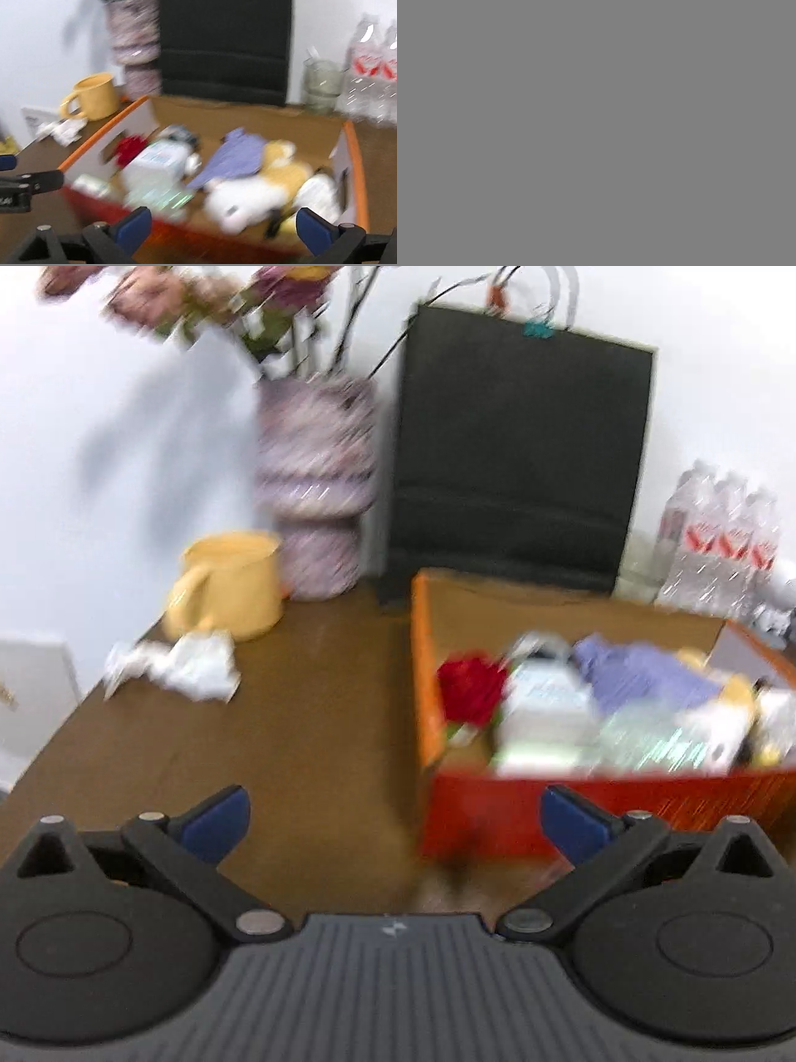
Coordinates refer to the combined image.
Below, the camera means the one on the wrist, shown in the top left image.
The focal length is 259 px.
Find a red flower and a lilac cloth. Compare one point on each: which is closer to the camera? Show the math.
Red flower: pixel (128, 149), depth ≈ 34.4 cm
Lilac cloth: pixel (236, 156), depth ≈ 31.3 cm
Depths: 31.3 < 34.4
Closer to the camera: lilac cloth
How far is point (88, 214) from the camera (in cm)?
27.1
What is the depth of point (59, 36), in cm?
69.7
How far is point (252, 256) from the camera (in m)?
0.210
